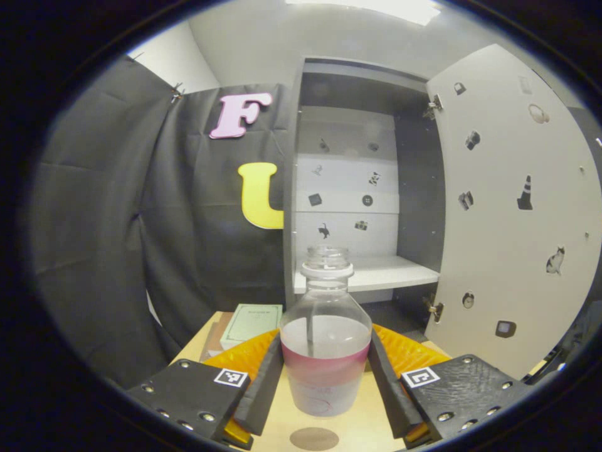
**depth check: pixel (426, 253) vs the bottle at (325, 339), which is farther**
Pixel (426, 253) is further away.

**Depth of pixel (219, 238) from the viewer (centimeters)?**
The camera is 82 centimeters from pixel (219, 238).

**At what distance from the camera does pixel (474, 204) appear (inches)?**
Somewhere near 11 inches.

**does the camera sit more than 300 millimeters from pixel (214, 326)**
Yes.

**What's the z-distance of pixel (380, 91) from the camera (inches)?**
Around 18 inches.

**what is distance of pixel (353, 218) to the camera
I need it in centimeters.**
67 centimeters or so.

